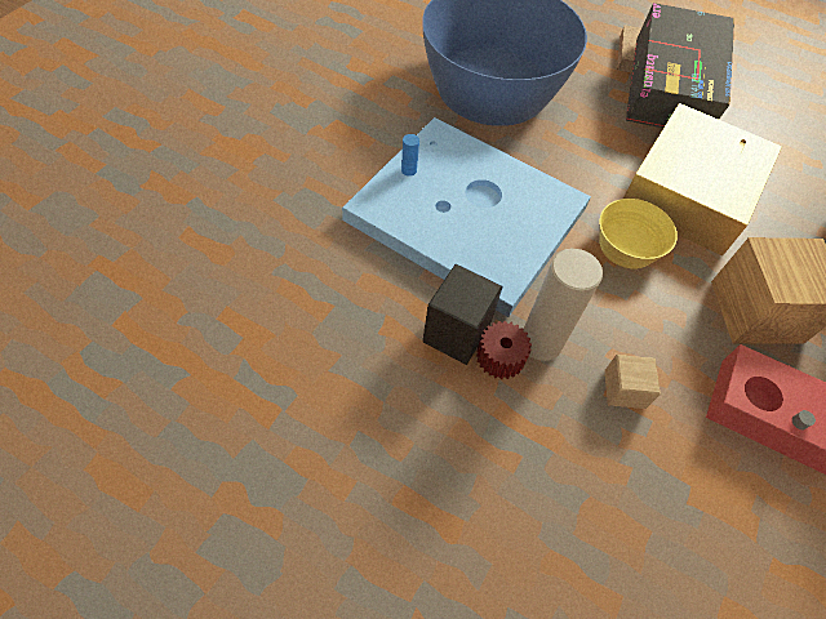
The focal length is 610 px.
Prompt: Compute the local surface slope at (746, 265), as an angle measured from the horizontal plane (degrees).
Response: About 90°

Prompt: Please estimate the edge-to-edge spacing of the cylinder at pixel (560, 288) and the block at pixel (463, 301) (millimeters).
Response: About 22 mm

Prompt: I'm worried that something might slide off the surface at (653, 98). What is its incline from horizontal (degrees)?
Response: About 80°

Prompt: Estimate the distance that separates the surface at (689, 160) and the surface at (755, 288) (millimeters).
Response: About 125 mm

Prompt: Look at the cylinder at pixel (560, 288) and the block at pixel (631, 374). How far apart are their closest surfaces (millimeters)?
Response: About 32 mm

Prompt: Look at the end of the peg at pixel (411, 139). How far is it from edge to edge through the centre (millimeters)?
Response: About 13 mm

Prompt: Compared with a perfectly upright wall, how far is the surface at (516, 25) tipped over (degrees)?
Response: About 18°

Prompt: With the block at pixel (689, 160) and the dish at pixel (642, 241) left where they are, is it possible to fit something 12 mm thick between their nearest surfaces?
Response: No

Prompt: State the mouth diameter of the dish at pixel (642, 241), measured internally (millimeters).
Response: About 57 mm

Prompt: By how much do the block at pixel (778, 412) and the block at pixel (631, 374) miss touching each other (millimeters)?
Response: About 40 mm

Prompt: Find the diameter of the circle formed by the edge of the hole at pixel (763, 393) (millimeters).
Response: About 24 mm

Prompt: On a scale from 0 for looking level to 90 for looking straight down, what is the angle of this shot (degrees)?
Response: About 58°

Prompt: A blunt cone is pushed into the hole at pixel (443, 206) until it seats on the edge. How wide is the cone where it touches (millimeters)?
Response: About 12 mm

